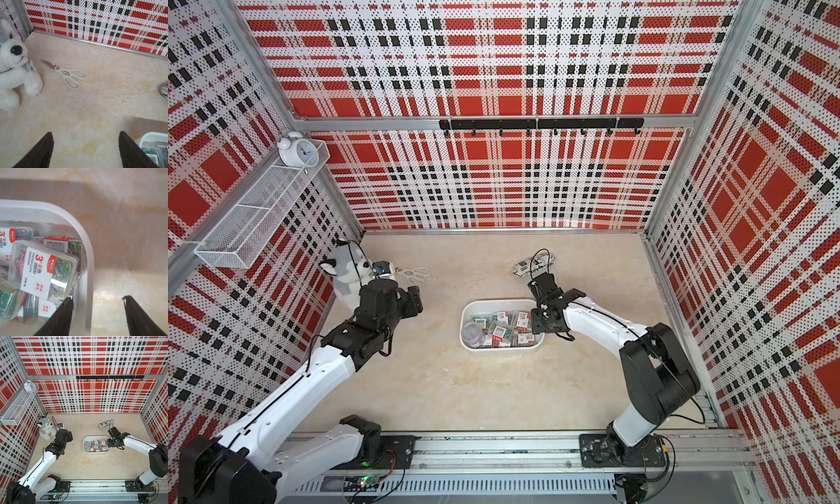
- the clip cases at 43,269 camera range (m): 0.100
- the clip cases at 43,269 offset left or right of the fingertips (m; count right as positive): -0.058
- vertical TCP jog to the clip cases at 43,269 in wrist frame (m; use signs: + is down): -0.026
